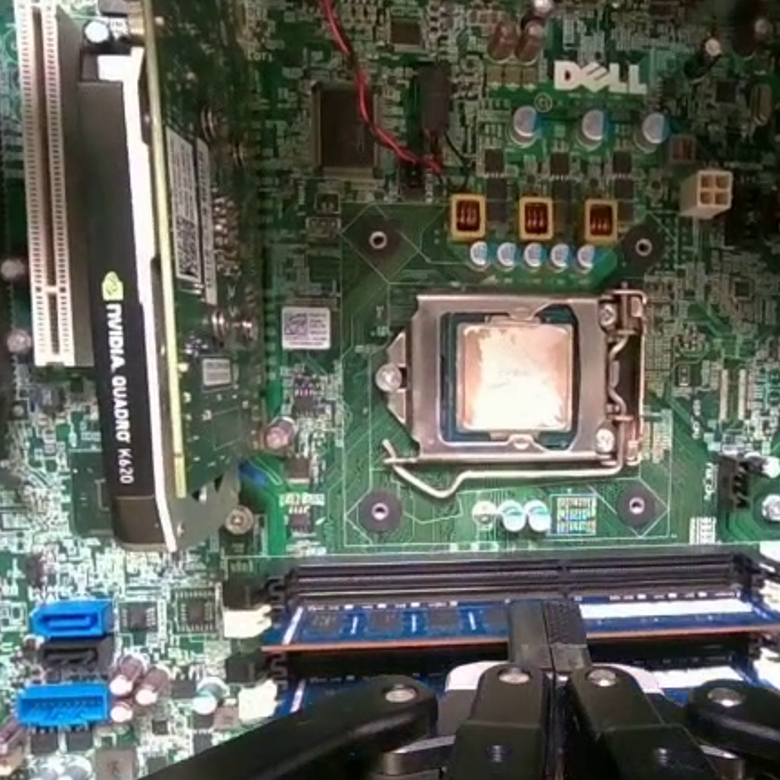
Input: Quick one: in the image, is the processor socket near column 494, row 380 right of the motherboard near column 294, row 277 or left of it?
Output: Right
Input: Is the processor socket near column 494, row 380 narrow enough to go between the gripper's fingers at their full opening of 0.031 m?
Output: No
